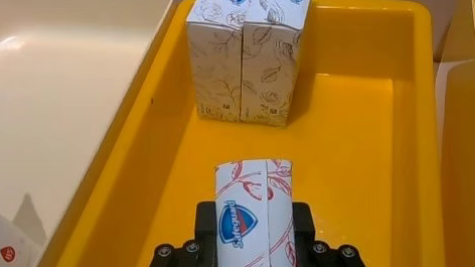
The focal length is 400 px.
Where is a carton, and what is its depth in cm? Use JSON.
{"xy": [275, 19], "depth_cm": 22.8}
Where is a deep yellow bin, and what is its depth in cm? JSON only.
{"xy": [358, 138], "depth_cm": 29.5}
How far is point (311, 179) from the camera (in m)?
0.281
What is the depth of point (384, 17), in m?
0.275
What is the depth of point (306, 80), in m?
0.330
